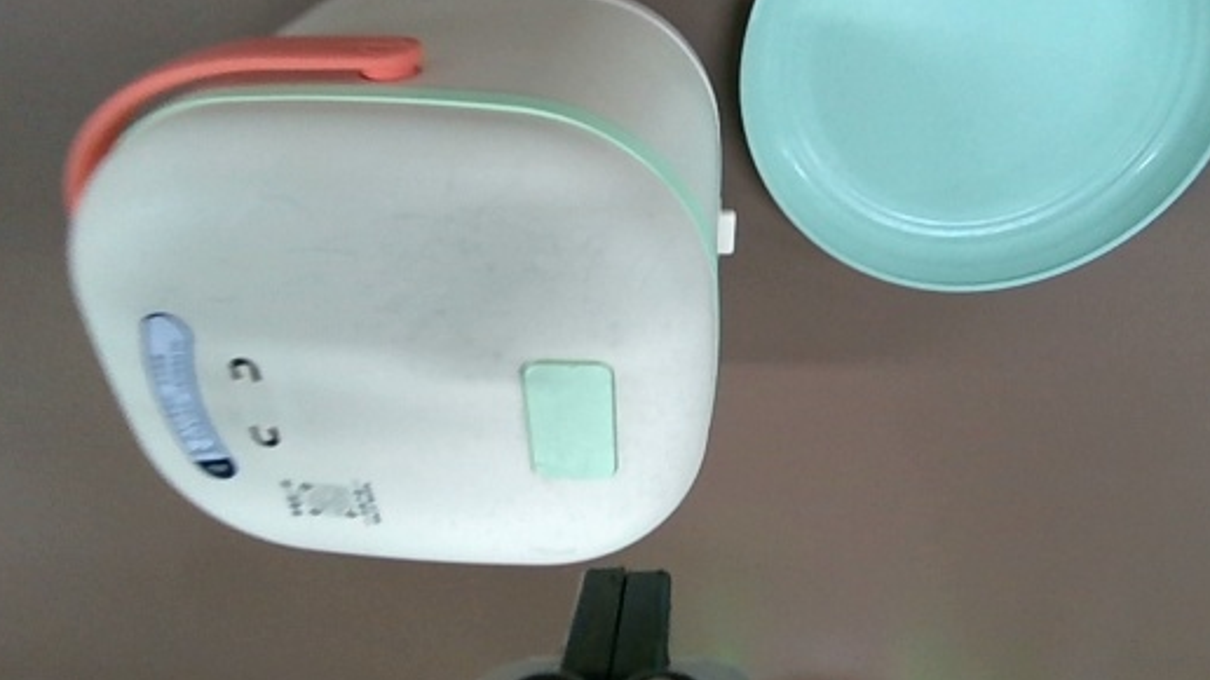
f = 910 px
1. In the real world, how wide is the button, in cm? Digits only.
2.5
2. Using depth, how far is the oval blue-and-white label at (186,395) from the button at (568,420), in cm? Digits only.
11.3
